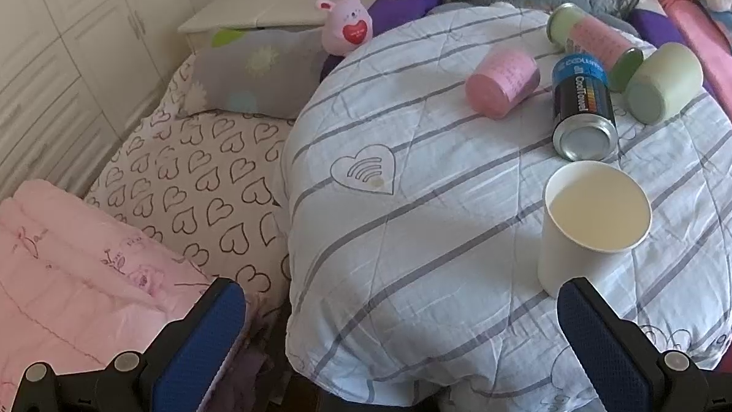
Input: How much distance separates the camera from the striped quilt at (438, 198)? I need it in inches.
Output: ~13.0 in.
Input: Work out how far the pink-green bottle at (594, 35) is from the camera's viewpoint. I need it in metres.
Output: ~0.406 m.
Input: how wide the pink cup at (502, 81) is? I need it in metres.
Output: ~0.060 m.
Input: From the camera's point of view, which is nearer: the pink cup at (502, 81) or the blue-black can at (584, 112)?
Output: The blue-black can.
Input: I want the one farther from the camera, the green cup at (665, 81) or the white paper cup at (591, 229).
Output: The green cup.
